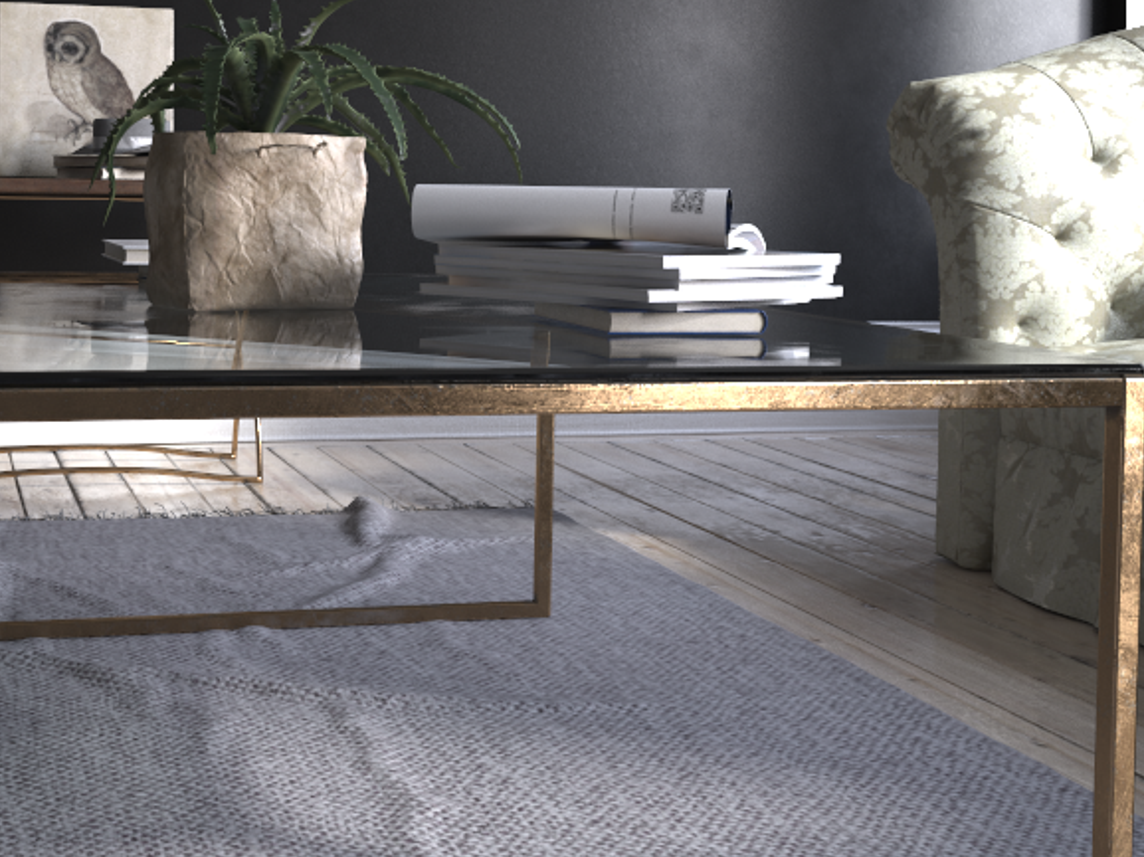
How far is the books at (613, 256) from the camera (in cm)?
178.8
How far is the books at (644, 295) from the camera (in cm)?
180.2
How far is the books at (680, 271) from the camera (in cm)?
179.7
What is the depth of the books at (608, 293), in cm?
184.2
